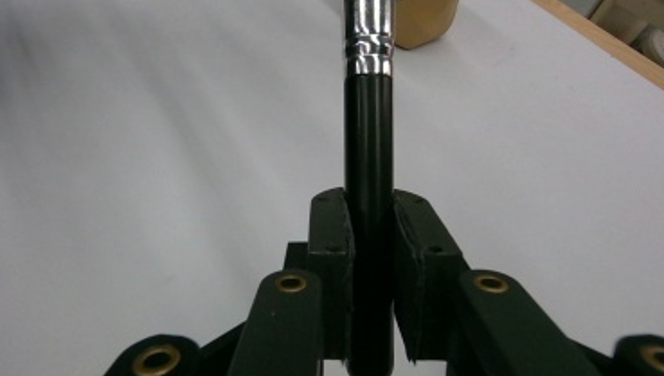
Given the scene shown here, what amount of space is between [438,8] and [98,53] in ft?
0.785

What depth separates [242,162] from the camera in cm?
22.1

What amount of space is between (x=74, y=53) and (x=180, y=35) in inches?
2.68

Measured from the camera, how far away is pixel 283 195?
212 mm

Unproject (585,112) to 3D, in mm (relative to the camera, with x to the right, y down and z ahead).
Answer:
(202, -60, 310)

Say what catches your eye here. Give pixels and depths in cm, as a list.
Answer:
- tan fabric pouch [423, 9]: 29.3 cm
- makeup brush [369, 162]: 8.3 cm

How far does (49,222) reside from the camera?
18.0 cm

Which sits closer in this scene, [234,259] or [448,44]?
[234,259]

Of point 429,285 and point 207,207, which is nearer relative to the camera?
point 429,285

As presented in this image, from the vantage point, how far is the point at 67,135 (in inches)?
8.31

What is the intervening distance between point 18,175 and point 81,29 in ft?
0.412

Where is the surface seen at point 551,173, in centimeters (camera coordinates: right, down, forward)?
(14.6, -0.9, 26.0)

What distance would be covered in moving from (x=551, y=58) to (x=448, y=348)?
36.4 cm

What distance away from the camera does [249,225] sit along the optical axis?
0.647 ft

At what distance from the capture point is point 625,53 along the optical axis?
0.427 metres

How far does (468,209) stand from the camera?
0.750 feet

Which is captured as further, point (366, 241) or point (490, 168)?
point (490, 168)

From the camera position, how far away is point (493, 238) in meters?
0.219
